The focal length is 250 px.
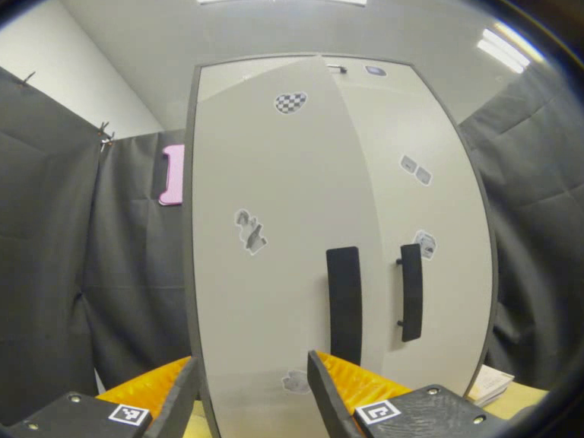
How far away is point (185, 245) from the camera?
1.112 feet

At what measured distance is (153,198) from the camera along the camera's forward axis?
0.90 m

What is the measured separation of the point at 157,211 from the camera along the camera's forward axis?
0.88 meters

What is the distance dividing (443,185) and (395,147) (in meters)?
0.11

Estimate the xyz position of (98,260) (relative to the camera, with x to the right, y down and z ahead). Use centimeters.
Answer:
(-76.1, 17.9, 72.8)

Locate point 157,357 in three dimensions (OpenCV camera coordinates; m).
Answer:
(-0.482, 0.594, 0.668)

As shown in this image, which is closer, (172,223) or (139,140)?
(172,223)

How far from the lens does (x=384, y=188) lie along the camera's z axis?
13.51 inches

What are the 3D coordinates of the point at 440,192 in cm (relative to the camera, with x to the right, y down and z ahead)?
(25.1, -5.3, 35.1)

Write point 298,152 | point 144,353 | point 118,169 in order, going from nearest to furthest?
point 298,152 → point 144,353 → point 118,169

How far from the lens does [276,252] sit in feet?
1.05

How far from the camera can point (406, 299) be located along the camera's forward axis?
0.28m

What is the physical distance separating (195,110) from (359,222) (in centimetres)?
37.5

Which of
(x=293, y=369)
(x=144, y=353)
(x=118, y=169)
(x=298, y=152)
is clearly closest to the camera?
(x=293, y=369)

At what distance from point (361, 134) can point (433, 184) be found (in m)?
0.15

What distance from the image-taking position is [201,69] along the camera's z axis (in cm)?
44.3

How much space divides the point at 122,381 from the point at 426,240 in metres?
1.14

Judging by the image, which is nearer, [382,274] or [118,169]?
[382,274]

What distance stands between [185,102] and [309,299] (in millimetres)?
2910

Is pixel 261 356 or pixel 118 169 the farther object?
pixel 118 169

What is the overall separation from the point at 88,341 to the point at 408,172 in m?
1.15

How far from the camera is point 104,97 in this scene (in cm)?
135.8

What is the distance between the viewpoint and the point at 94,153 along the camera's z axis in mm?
884
